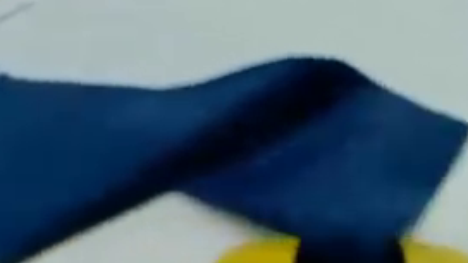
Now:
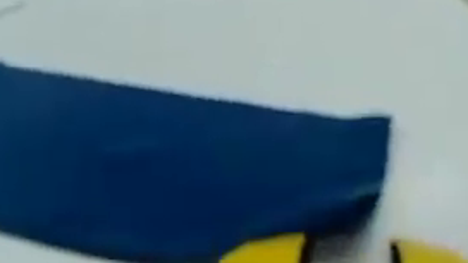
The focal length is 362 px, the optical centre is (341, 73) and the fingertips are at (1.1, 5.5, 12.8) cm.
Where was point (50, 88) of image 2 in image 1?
[60, 98]
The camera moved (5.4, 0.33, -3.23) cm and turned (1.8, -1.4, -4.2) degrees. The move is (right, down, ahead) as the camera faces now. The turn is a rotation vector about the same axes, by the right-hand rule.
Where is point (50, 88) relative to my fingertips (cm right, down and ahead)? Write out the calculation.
Match in image 1: (60, 98)
Lens distortion: too large to triangulate
Depth by eye ~ 20.8 cm
Right of the camera ~ -21.9 cm
Down from the camera ~ 1.1 cm
From the fingertips = (right, down, depth) - fingertips = (-21.9, 1.1, 20.8) - (1.1, 5.5, 12.8) = (-23.0, -4.4, 8.0) cm
Between the fingers? no
